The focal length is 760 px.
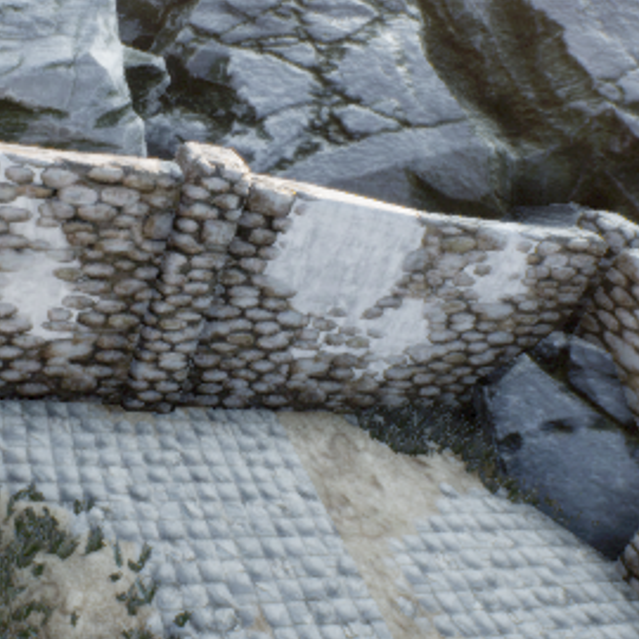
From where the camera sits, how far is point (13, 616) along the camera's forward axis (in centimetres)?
615

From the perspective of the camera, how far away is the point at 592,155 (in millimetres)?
13037

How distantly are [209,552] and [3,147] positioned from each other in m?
4.49

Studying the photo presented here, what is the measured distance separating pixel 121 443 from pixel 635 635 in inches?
230

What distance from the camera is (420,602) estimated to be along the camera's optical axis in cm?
836

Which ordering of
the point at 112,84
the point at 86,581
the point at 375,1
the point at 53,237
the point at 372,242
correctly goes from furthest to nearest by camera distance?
the point at 375,1
the point at 112,84
the point at 372,242
the point at 53,237
the point at 86,581

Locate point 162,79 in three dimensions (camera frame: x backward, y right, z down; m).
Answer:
(-13.69, -3.02, -4.60)

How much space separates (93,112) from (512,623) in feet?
27.7

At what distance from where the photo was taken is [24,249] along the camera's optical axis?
740cm

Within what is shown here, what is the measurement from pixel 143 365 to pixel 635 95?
9319 millimetres

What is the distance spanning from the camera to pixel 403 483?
9.89 meters

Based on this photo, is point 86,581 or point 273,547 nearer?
point 86,581

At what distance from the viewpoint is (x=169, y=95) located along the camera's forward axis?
532 inches

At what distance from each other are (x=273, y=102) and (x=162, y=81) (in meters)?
2.91

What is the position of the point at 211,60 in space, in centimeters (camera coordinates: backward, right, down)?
(-1286, -194, -463)

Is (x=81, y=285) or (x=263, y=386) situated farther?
(x=263, y=386)

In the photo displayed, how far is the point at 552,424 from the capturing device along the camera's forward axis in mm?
10850

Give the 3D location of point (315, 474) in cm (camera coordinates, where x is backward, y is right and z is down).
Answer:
(-939, -13, 177)

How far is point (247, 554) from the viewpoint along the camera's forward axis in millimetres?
7933

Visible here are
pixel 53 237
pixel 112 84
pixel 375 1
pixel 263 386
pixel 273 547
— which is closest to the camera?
pixel 53 237

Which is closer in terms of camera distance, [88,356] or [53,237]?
[53,237]

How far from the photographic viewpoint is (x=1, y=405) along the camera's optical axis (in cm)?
825

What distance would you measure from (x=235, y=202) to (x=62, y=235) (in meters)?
1.85
